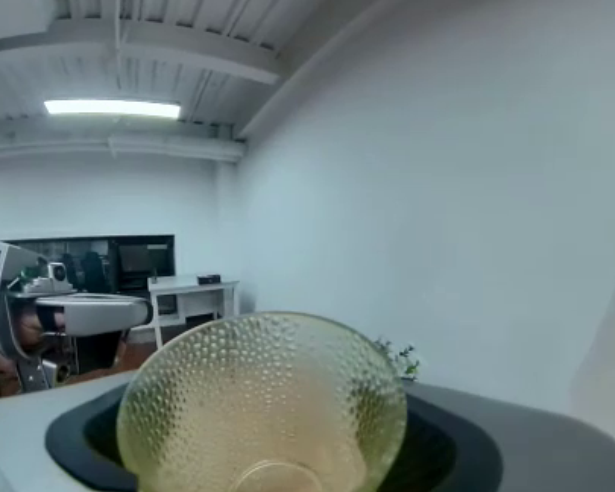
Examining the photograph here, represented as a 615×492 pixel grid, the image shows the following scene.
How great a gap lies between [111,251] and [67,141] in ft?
4.58

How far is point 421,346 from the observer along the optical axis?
0.98 m

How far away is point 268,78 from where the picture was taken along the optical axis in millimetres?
1580

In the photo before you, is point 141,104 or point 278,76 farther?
point 278,76

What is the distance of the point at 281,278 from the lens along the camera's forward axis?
1.92 m

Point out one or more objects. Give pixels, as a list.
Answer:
- cup (261,425)

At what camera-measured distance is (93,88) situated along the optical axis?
53.13 inches

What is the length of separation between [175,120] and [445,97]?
2.79 m

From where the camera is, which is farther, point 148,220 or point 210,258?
point 210,258

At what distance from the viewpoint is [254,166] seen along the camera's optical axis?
7.275 feet

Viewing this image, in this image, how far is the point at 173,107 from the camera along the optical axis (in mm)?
1381

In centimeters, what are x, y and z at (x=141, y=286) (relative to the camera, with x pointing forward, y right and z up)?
(247.4, -213.6, -51.5)

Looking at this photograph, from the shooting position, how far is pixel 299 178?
1.65 meters

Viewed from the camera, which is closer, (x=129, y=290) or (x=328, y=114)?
(x=328, y=114)

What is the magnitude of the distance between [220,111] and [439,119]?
2.35 metres

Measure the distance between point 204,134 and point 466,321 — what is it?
309.6cm

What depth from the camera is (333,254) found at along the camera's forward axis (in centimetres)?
142.8

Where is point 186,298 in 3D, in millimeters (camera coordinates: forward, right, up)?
(2631, -1546, -674)
